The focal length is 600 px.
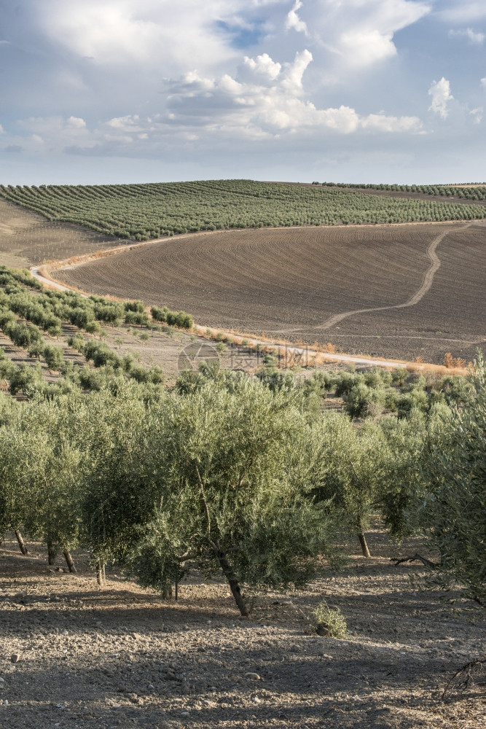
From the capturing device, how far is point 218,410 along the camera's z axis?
14188 millimetres

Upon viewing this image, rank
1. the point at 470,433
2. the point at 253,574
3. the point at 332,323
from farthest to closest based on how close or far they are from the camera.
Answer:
the point at 332,323 > the point at 253,574 > the point at 470,433

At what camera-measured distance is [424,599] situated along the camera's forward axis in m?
18.1

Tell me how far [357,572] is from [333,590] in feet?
7.95

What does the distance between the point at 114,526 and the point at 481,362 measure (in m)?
9.26

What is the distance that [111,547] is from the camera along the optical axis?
48.4ft

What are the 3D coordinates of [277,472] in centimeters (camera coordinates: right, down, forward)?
(85, 261, 1466)

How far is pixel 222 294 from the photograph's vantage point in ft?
261

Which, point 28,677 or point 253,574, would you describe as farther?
point 253,574

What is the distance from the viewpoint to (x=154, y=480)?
14070 millimetres

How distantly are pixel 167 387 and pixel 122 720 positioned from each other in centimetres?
3555

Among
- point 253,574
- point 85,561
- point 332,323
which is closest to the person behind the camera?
point 253,574

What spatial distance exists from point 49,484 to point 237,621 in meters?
7.03

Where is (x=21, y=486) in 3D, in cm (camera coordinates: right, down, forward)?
(-659, 363, 1794)

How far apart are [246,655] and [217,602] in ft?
16.5

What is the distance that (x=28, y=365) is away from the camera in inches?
1745

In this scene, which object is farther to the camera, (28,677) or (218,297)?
(218,297)

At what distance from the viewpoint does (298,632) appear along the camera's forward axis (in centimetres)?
1355

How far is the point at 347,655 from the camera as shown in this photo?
39.0 ft

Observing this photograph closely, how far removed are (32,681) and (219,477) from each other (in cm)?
553

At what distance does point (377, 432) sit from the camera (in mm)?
27625

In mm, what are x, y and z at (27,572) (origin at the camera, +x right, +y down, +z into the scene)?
(-6582, 6349, 18406)

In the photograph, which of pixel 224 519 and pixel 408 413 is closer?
pixel 224 519
